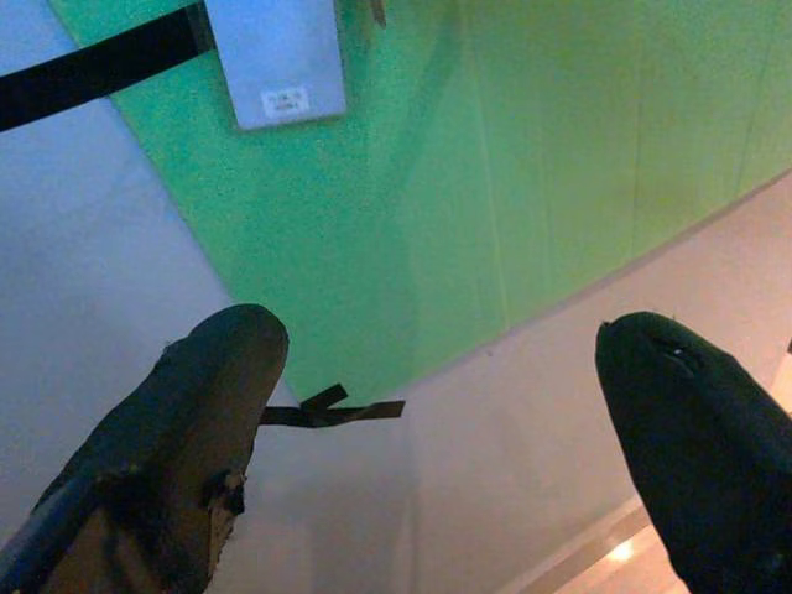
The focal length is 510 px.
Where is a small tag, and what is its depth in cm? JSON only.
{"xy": [287, 102], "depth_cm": 22.2}
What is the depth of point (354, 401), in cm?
35.8
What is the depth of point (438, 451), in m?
0.44
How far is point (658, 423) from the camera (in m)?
0.08
